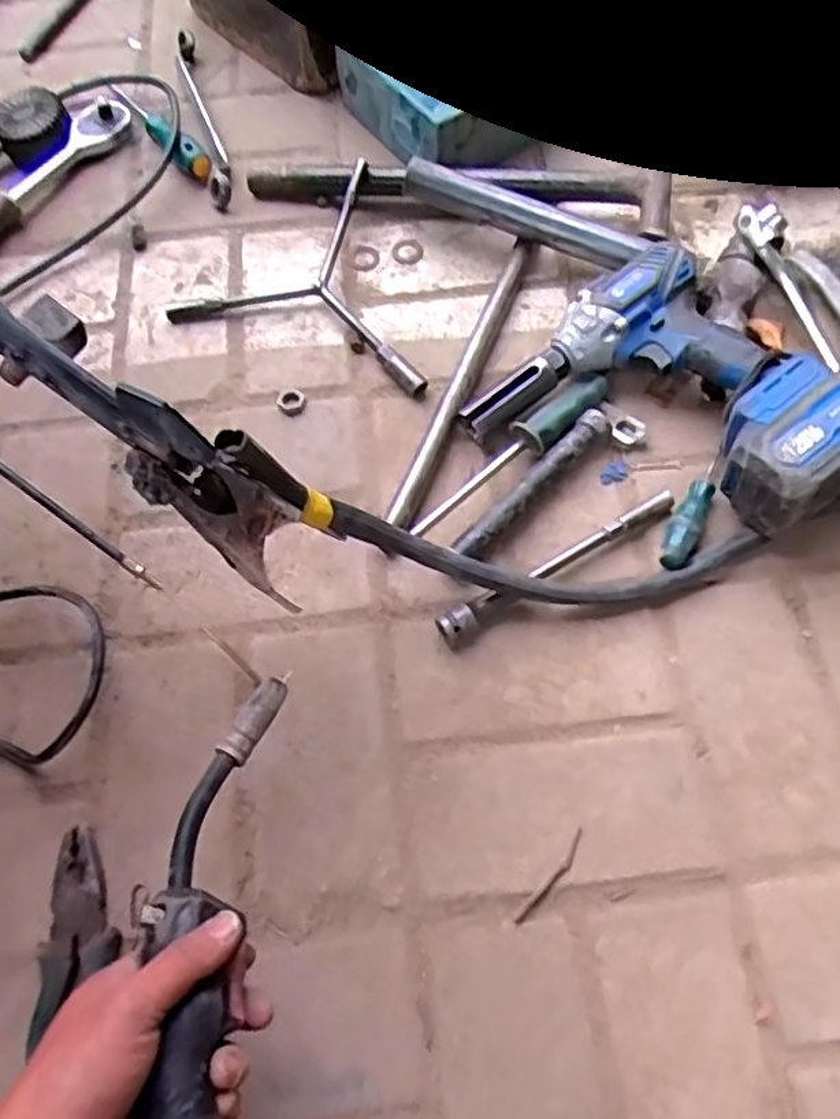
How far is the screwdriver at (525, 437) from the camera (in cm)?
58.7
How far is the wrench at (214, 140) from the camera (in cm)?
77.2
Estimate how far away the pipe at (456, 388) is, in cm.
62.6
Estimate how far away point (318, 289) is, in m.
0.645
